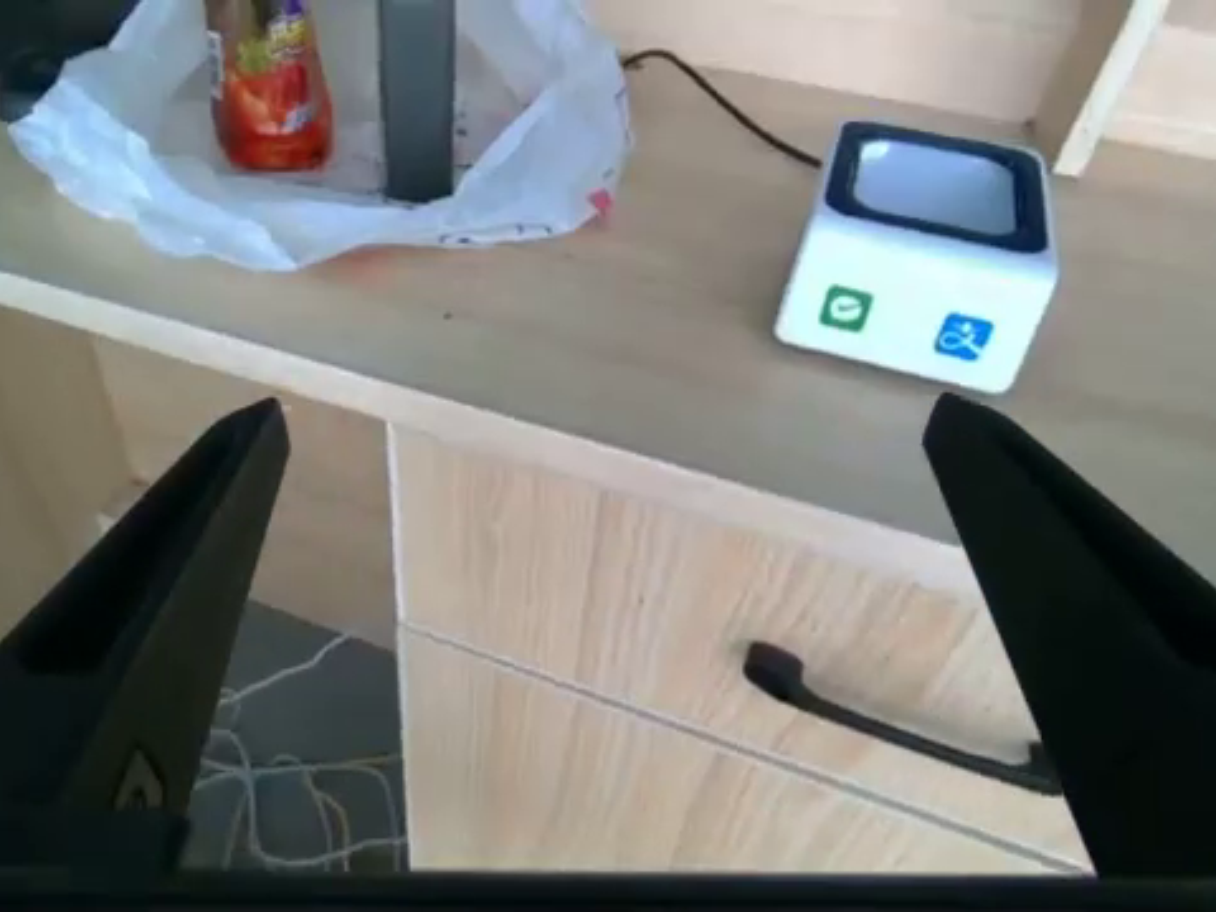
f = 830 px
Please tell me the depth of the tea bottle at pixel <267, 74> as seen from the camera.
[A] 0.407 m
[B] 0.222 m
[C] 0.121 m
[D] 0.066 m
[A] 0.407 m

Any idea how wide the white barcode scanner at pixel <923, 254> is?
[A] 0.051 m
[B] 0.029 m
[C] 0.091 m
[C] 0.091 m

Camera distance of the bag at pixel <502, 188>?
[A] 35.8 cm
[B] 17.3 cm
[A] 35.8 cm

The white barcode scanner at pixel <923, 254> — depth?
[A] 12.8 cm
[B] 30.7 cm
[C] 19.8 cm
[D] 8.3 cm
[B] 30.7 cm

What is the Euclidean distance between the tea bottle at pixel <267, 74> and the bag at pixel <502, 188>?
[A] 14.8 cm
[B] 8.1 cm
[A] 14.8 cm

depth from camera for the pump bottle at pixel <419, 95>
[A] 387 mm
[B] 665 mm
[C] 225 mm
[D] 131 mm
[A] 387 mm

